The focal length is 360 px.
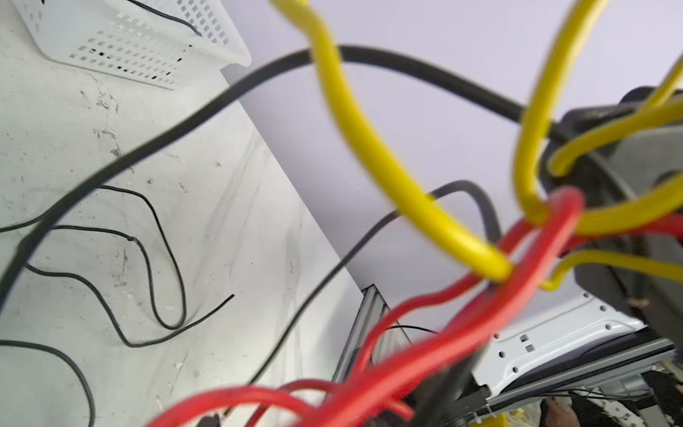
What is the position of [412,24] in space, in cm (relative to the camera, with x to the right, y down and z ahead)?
(11.4, -29.6, 64.2)

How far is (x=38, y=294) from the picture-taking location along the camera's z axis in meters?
0.206

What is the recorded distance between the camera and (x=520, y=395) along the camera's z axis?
15.99 inches

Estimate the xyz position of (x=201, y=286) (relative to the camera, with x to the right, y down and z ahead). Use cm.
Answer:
(-13.8, 6.7, 33.3)

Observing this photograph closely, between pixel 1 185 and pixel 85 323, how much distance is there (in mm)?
107

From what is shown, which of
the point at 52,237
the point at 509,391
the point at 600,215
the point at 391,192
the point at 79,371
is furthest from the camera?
the point at 509,391

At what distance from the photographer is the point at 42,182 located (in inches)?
9.70

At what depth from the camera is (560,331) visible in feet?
1.335

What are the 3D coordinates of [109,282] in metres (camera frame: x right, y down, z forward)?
(-0.179, 0.050, 0.252)

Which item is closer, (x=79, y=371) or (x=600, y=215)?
(x=600, y=215)

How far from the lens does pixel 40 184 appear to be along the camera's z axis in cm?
24.5

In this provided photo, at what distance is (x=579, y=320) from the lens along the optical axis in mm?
414

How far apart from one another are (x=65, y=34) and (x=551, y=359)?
559 millimetres

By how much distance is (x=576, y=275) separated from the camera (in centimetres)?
12.6

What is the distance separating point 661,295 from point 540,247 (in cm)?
5.8

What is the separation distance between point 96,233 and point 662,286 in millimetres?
321

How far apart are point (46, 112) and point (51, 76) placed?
0.150 feet

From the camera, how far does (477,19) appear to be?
62.3cm

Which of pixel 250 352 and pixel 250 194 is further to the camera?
pixel 250 194

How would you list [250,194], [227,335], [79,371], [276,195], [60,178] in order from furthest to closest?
[276,195], [250,194], [227,335], [60,178], [79,371]

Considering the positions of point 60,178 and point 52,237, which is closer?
point 52,237

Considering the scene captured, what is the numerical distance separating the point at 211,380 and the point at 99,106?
27.5cm

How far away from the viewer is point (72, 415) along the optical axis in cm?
18.9
